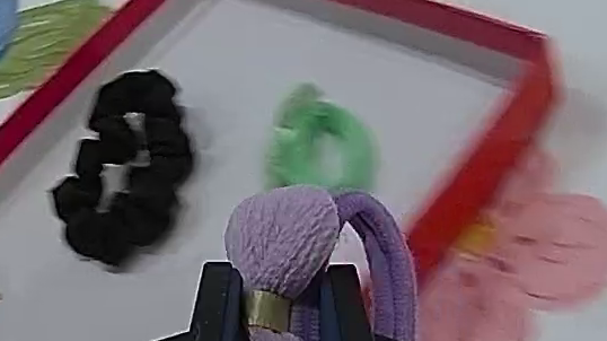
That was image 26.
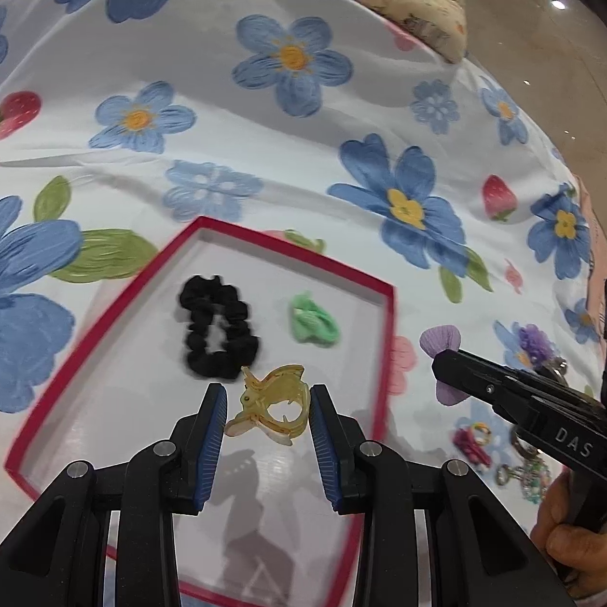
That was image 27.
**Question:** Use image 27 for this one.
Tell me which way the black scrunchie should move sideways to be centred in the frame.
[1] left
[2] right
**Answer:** 2

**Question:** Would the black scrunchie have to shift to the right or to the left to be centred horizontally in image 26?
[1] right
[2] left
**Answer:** 1

